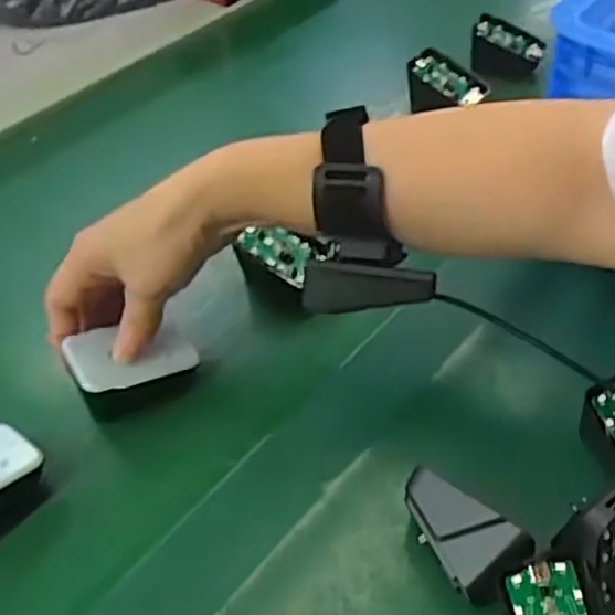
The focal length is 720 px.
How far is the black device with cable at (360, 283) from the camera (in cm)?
37.8
